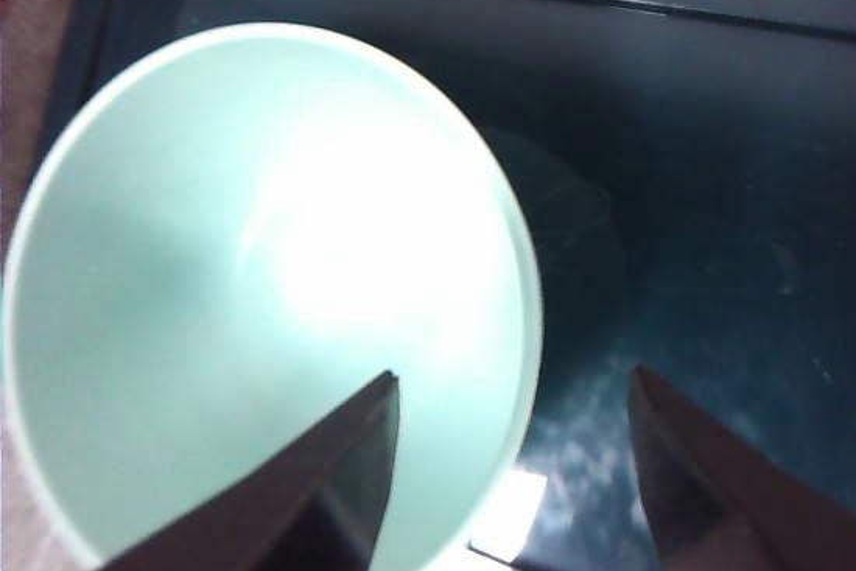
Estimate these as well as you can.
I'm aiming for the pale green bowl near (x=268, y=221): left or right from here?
left
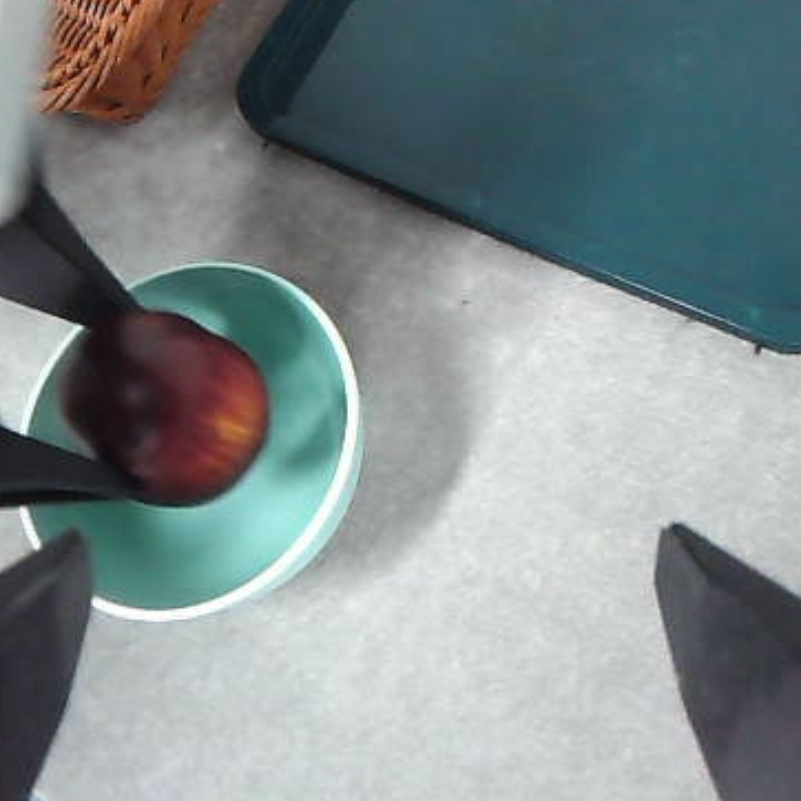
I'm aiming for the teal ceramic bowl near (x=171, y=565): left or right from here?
left
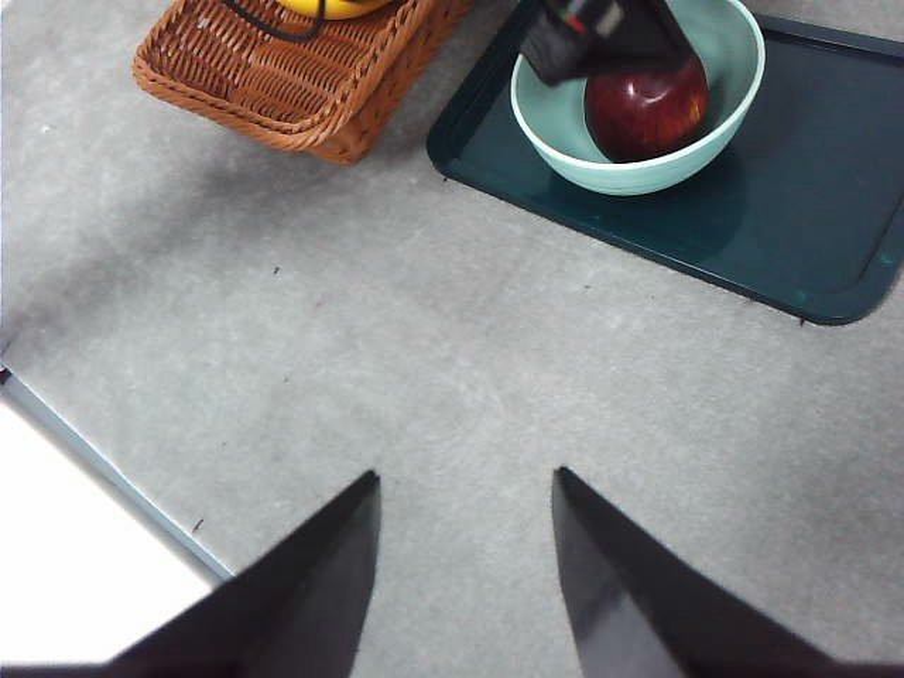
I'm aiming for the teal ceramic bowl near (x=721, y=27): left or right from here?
right
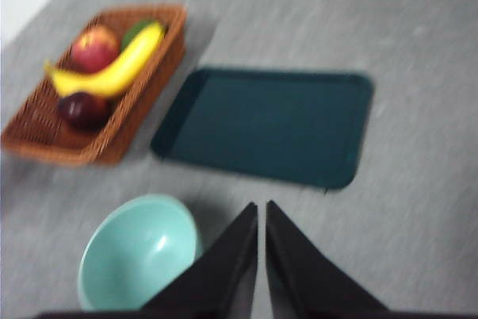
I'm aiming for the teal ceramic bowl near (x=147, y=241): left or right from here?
left
